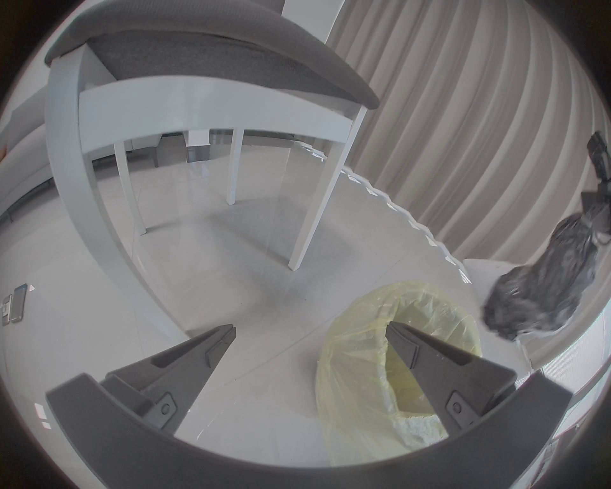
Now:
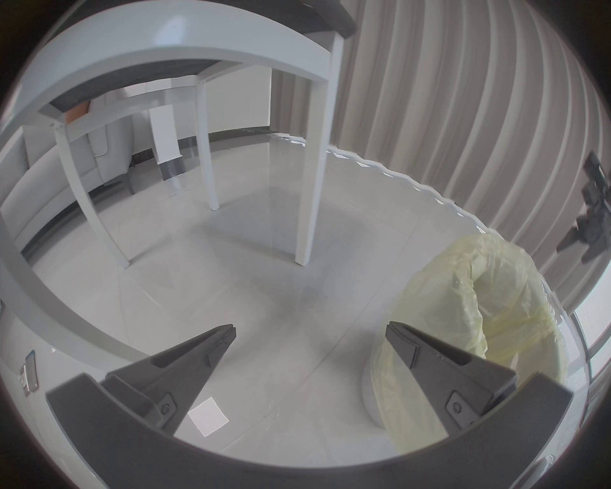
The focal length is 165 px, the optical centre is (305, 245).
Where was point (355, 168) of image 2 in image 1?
[363, 195]
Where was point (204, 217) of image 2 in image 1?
[219, 209]
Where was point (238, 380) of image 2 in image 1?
hidden
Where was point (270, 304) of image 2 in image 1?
[259, 294]
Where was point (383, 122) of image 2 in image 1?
[399, 158]
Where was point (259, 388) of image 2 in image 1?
[234, 357]
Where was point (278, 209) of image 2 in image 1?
[283, 218]
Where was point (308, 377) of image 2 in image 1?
[275, 357]
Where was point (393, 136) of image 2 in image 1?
[405, 173]
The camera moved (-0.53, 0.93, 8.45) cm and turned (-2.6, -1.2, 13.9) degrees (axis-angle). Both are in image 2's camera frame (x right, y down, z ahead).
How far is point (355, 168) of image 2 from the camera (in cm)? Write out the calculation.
Match in image 1: (363, 195)
Lens distortion: small
Corrected for the turn = (363, 195) rotated by (2.6, 1.2, -13.9) degrees = (353, 173)
Parallax in y = 173 - 168 = 5 px, too small to triangulate
Estimated depth ≈ 102.0 cm
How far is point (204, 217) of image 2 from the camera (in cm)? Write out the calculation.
Match in image 1: (219, 209)
Lens distortion: too large to triangulate
Estimated depth ≈ 48.7 cm
